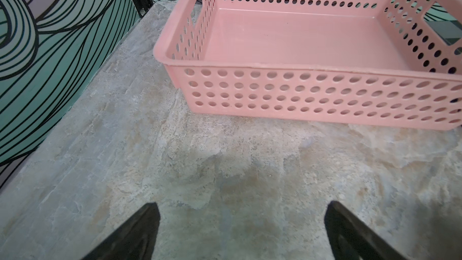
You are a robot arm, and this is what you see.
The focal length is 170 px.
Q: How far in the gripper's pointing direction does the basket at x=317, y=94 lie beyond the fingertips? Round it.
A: 0.10m
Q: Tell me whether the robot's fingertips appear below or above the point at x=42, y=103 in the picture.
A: below
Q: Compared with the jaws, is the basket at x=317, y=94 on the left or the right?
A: right
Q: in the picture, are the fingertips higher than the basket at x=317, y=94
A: no
